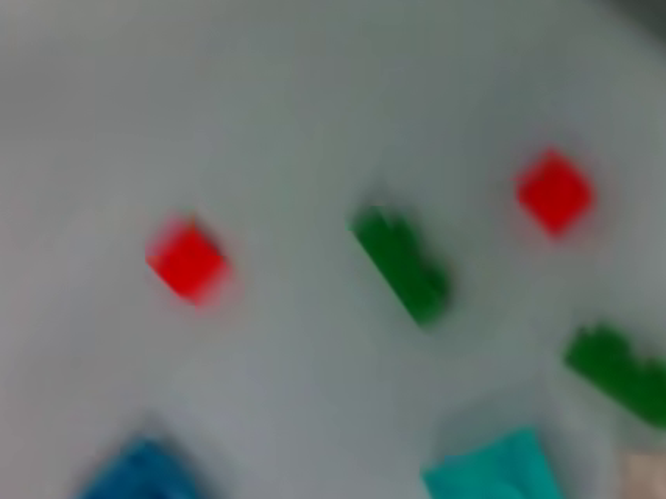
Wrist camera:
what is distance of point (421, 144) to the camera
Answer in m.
~0.266 m.
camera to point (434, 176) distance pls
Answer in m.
~0.265 m.
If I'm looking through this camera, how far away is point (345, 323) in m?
~0.266 m.
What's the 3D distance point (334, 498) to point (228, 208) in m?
~0.087 m.
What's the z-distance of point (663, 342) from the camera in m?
~0.248 m.
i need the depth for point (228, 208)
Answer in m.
~0.275 m.
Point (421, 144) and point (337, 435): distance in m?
~0.085 m.
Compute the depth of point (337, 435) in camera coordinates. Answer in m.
~0.263 m.
